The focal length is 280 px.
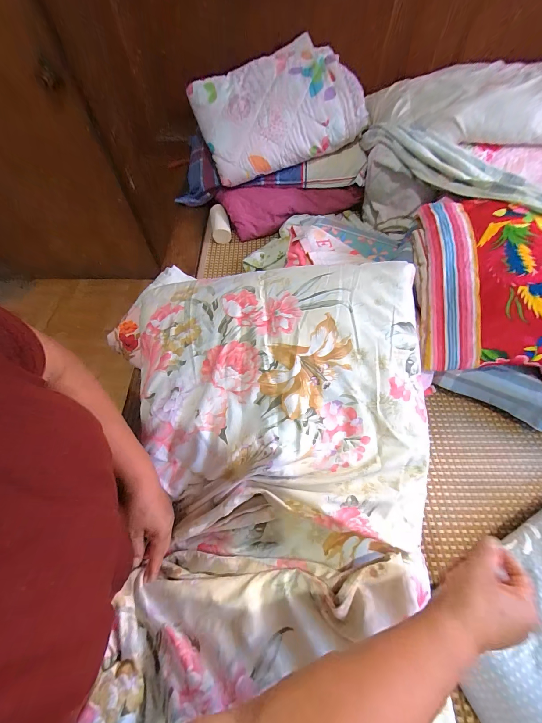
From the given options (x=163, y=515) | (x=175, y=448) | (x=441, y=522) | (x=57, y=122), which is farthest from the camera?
(x=57, y=122)

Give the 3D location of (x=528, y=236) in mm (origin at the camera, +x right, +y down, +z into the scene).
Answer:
(470, -228, 513)

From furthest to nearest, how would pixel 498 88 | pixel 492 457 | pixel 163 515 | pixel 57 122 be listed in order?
pixel 57 122 > pixel 498 88 > pixel 492 457 > pixel 163 515

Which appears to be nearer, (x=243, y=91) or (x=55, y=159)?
(x=243, y=91)

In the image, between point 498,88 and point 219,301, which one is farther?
point 498,88

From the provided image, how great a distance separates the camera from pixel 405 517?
406 mm

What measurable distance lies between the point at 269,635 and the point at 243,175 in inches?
40.36

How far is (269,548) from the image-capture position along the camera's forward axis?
1.380ft

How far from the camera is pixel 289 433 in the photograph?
1.338 feet

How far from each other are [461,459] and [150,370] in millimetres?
647

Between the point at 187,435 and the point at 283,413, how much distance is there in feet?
0.545

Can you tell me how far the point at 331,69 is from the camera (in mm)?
780

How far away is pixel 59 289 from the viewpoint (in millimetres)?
1615

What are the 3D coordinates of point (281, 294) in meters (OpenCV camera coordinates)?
(0.019, -0.116, 0.486)

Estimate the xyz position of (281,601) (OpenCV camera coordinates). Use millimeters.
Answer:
(14, 323, 377)

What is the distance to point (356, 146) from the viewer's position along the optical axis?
32.92 inches

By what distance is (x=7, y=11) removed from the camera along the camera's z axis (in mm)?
760

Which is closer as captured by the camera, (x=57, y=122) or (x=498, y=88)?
(x=498, y=88)

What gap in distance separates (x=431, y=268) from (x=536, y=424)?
0.388 metres

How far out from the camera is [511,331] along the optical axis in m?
0.509

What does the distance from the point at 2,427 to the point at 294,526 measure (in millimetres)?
381

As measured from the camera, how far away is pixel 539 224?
0.525 m

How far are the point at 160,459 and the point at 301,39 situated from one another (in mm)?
1176
